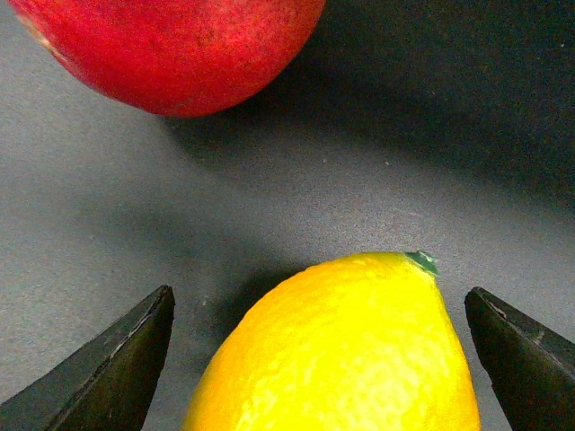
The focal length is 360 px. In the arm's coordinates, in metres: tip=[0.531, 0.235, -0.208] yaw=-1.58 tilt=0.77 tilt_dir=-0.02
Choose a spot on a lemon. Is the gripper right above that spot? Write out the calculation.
Lemon: pixel (341, 351)
Spot straight below the gripper: (315, 300)
Error right in the picture ≈ 0.002 m
Error up in the picture ≈ -0.010 m
Picture right, in the arm's axes = (cos(yaw), sin(yaw)) = (cos(-1.58), sin(-1.58)) = (-0.009, -1.000)
Picture up, in the arm's axes = (-sin(yaw), cos(yaw)) = (1.000, -0.009)
Move = error right · picture right + error up · picture up = 0.002 · (-0.009, -1.000) + (-0.010) · (1.000, -0.009) = (-0.010, -0.002) m
New position = tip + move = (0.531, 0.235) + (-0.010, -0.002) = (0.521, 0.233) m
Distance to move = √((-0.010)² + (-0.002)²) = 0.010 m
Lined up (within 0.02 m)? 0.010 < 0.02, so yes
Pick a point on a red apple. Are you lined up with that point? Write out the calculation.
Red apple: pixel (172, 46)
Spot straight below the gripper: (315, 300)
Error right in the picture ≈ -0.032 m
Error up in the picture ≈ 0.048 m
Picture right, in the arm's axes = (cos(yaw), sin(yaw)) = (cos(-1.58), sin(-1.58)) = (-0.009, -1.000)
Picture up, in the arm's axes = (-sin(yaw), cos(yaw)) = (1.000, -0.009)
Move = error right · picture right + error up · picture up = -0.032 · (-0.009, -1.000) + 0.048 · (1.000, -0.009) = (0.048, 0.032) m
New position = tip + move = (0.531, 0.235) + (0.048, 0.032) = (0.579, 0.267) m
Distance to move = √(0.048² + 0.032²) = 0.058 m
Lined up (within 0.02 m)? 0.058 ≥ 0.02, so no
